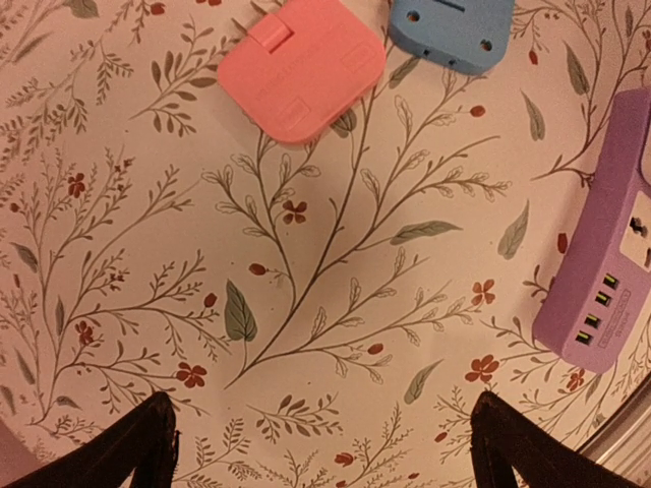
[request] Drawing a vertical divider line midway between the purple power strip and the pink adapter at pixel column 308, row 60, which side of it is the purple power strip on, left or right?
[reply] right
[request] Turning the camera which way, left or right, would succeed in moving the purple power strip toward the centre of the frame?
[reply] right
